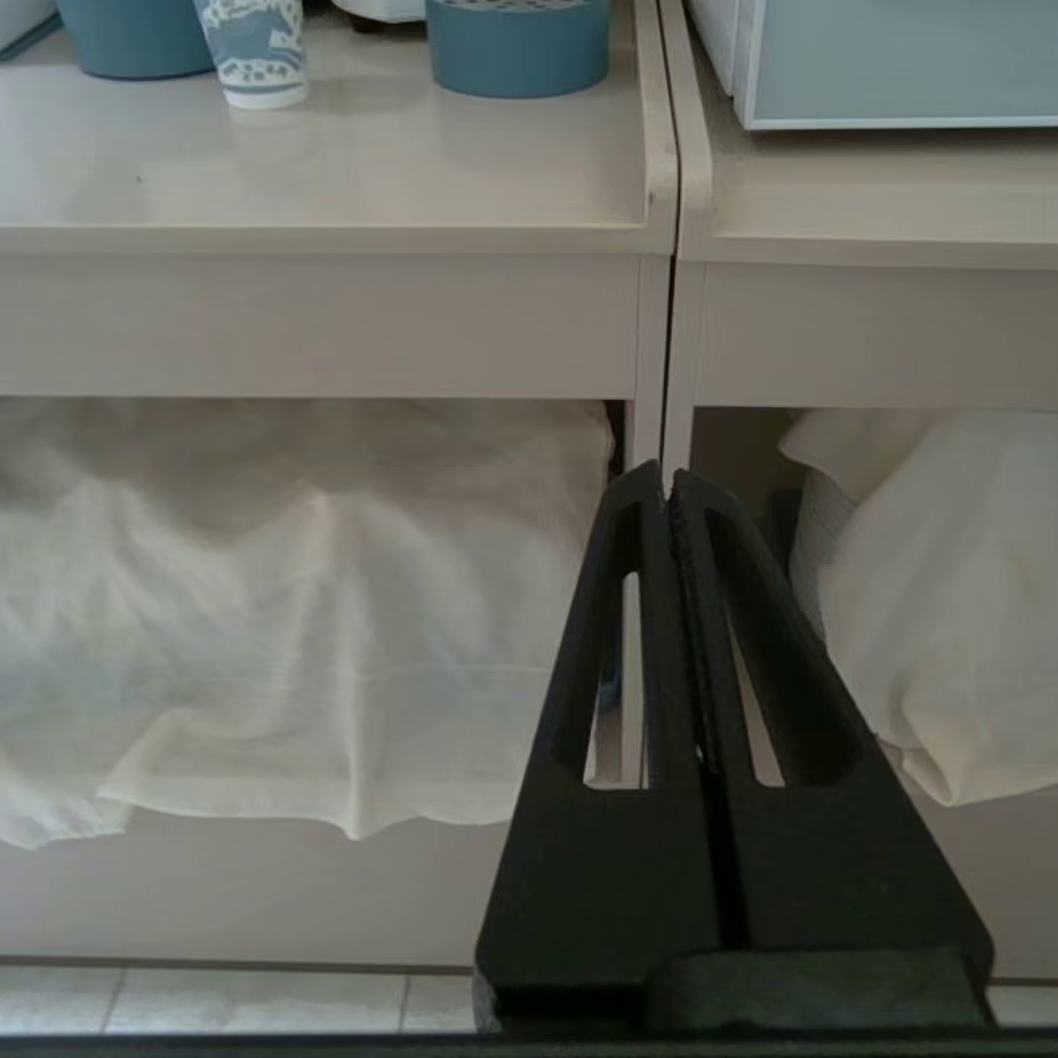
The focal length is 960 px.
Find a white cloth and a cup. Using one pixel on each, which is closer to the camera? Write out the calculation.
White cloth: pixel (194, 607), depth ~ 76.7 cm
Cup: pixel (253, 93), depth ~ 57.4 cm
Depths: 57.4 < 76.7
Closer: cup
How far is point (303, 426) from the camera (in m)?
0.807
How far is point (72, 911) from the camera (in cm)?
96.8
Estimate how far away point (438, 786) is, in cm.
79.3
